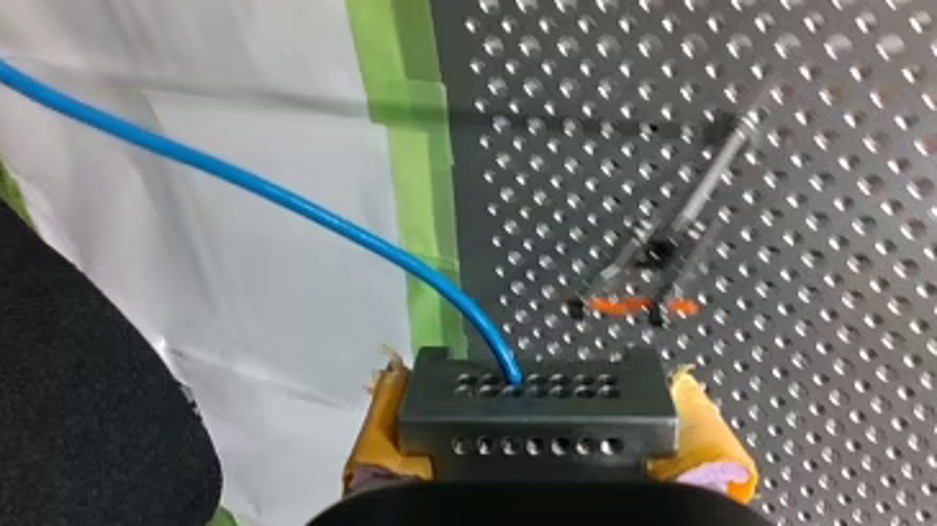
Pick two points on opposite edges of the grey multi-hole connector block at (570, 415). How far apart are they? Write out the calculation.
Physical span ≈ 4.1 cm
Edge pixels: (399, 415), (676, 415)
Apparent span = 676 − 399 = 277 px
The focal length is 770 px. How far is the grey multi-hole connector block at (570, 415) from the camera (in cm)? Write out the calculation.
Distance = focal length × physical span ÷ apparent span = 770 × 4.1 ÷ 277 = 11.4 cm
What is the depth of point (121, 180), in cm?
58.4
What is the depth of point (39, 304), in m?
0.650
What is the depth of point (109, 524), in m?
0.679
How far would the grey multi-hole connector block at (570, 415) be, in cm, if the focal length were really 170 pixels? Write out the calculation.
Distance = focal length × physical span ÷ apparent span = 170 × 4.1 ÷ 277 = 2.5 cm
